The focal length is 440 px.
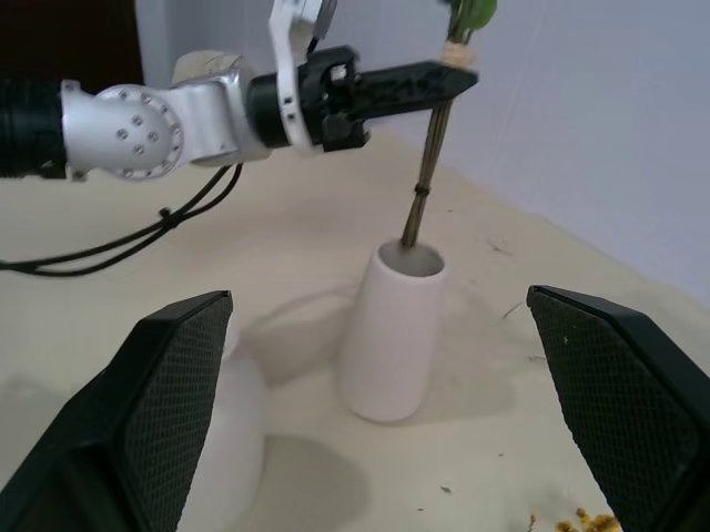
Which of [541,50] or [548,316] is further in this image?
[541,50]

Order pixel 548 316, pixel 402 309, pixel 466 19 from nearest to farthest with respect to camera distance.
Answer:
pixel 548 316
pixel 466 19
pixel 402 309

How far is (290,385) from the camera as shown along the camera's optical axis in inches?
14.44

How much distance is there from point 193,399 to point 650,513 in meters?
0.075

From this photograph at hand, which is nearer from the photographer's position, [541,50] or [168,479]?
[168,479]

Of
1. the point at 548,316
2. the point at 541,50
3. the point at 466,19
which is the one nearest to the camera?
the point at 548,316

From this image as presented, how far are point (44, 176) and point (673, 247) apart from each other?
0.678 metres

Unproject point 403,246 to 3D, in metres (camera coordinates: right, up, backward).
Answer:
(0.039, 0.014, -0.321)

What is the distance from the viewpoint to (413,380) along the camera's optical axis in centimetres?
32.7

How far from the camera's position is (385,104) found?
0.844 feet

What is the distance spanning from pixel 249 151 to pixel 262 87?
4.3cm

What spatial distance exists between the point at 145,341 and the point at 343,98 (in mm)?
224

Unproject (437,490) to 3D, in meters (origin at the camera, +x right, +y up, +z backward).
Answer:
(0.063, -0.161, -0.310)

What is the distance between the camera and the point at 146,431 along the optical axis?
0.062m

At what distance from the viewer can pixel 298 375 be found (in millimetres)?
377

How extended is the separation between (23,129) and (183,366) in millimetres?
237

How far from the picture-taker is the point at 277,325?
422mm

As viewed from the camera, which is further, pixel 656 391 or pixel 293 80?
pixel 293 80

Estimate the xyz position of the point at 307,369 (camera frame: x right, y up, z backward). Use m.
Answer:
(-0.036, -0.091, -0.383)

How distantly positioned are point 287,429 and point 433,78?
10.37 inches

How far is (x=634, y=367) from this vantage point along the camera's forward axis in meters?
0.068

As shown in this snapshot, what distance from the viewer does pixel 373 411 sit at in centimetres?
34.3

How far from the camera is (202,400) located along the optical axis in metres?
0.082
